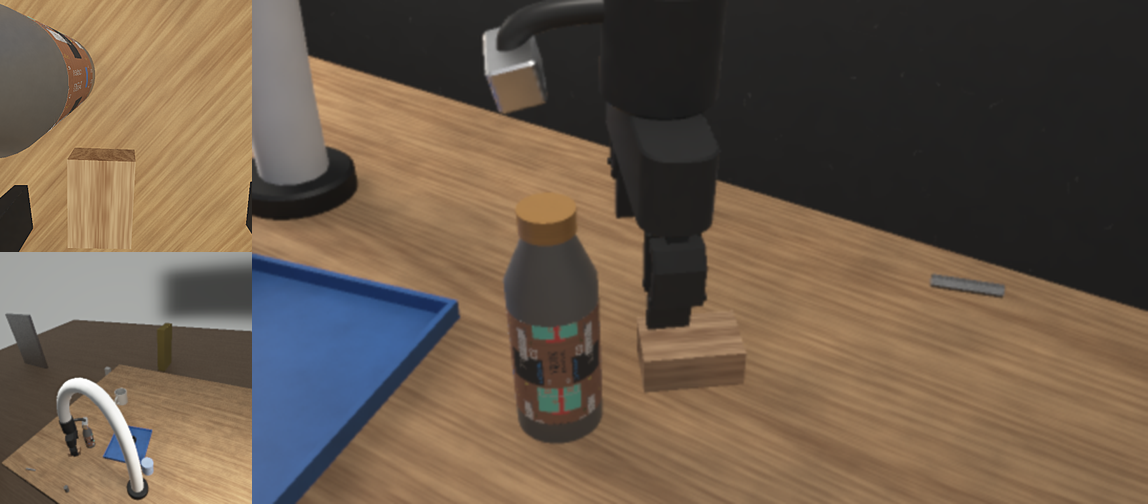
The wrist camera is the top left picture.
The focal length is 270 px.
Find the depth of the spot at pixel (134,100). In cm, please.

18.3 cm

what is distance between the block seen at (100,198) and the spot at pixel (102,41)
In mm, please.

100 mm

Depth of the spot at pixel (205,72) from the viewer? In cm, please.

17.9 cm

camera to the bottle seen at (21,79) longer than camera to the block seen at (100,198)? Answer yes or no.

No

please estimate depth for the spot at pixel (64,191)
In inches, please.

7.8 in

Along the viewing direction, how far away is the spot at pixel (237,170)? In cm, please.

19.4 cm

